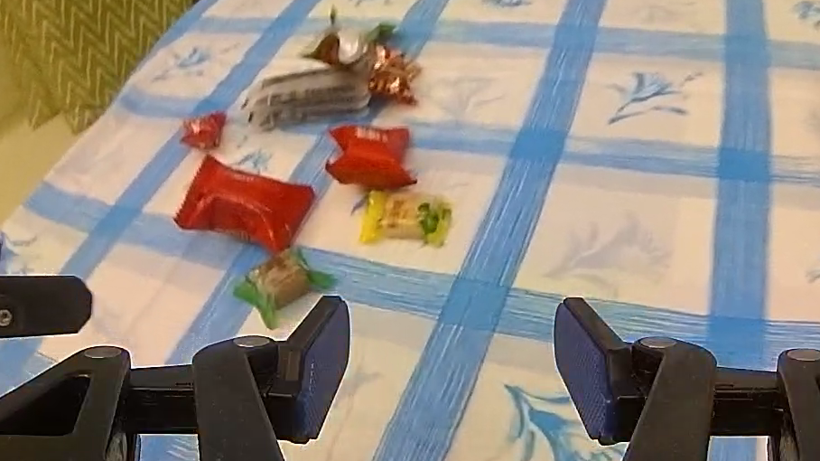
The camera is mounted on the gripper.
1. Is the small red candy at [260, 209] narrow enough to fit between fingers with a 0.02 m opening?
no
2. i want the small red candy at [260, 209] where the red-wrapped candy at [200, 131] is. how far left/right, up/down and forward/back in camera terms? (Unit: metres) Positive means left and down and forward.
(0.063, -0.042, 0.078)
